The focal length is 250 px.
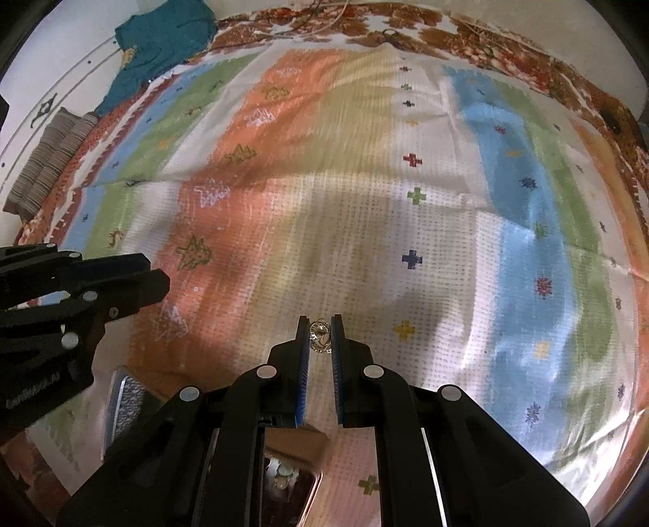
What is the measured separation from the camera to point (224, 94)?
31.2cm

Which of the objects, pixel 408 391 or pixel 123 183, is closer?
pixel 408 391

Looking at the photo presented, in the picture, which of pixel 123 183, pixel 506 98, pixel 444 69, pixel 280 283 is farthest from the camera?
pixel 444 69

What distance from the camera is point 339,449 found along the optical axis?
0.445 feet

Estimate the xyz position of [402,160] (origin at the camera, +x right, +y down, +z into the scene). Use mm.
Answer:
(78, -104, 223)

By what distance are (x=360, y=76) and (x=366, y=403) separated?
0.41 metres

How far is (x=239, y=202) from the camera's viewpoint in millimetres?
215

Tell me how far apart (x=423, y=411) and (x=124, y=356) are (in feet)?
0.79

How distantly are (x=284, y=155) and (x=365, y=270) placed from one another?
5.79 inches

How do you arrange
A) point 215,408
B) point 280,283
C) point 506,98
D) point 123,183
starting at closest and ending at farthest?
1. point 215,408
2. point 280,283
3. point 123,183
4. point 506,98

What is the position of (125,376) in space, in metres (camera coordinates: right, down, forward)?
(-0.129, 0.072, 0.112)

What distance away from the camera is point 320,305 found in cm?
18.3

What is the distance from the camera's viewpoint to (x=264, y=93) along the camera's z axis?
297mm

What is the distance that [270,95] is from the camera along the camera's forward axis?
293 mm

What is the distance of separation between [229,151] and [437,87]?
0.32 m

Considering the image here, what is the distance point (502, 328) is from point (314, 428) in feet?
0.53

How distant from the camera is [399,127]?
24.3cm

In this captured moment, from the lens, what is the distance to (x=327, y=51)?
1.150 ft

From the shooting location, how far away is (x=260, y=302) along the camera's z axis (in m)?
0.19

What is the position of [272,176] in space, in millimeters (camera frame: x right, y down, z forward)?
(-48, -84, 220)

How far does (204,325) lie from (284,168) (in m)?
0.16

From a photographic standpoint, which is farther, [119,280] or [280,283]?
[280,283]
